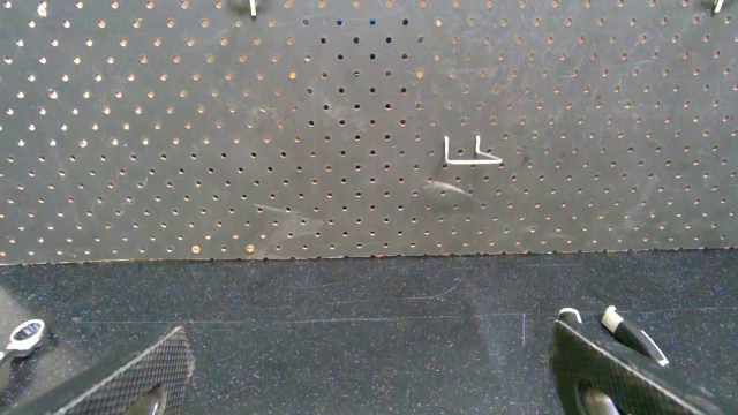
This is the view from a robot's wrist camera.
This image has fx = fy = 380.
The sideways correction needed to align the end effector with the pegboard at <221, 134> is 5.3 in left.
For the fingertips to be even with the pegboard at <221, 134>, the arm must advance 9.4 in.
